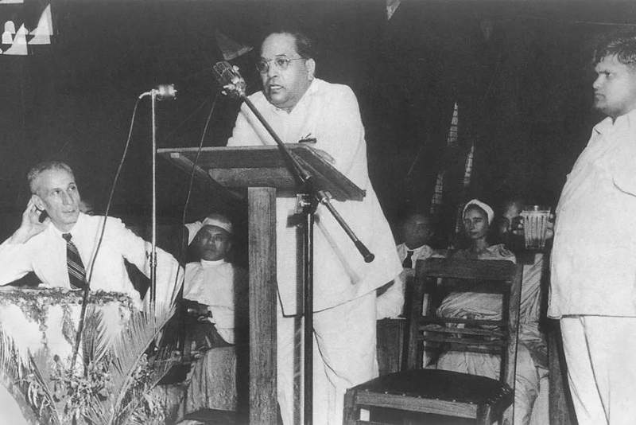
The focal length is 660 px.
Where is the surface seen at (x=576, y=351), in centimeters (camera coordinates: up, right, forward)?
(-57, 106, 272)

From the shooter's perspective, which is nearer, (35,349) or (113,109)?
(35,349)

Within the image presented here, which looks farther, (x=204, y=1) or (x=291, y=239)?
(x=204, y=1)

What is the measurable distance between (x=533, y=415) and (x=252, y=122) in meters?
1.88

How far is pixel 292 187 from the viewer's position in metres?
2.20

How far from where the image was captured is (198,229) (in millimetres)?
4145

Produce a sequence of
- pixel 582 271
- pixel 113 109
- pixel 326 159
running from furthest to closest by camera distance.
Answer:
pixel 113 109 > pixel 582 271 > pixel 326 159

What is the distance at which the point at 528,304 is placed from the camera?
3.31 metres

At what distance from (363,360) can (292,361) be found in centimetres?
32

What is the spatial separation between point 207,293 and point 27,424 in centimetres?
150

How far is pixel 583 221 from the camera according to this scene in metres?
2.77

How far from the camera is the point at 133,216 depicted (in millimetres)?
3861

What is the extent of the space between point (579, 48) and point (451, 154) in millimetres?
811

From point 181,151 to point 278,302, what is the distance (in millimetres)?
1132

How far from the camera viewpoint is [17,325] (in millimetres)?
3375

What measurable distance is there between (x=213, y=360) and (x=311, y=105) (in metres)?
1.47

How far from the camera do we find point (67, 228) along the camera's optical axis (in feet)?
12.2

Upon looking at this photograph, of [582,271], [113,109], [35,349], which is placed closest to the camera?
[582,271]

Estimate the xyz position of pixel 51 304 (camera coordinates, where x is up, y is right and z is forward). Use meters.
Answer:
(-0.48, -1.39, 3.45)

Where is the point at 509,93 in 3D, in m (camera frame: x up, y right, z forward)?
(0.58, 0.94, 3.26)

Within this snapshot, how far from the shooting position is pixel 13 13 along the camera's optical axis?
3.68 m

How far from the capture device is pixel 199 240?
13.5 ft
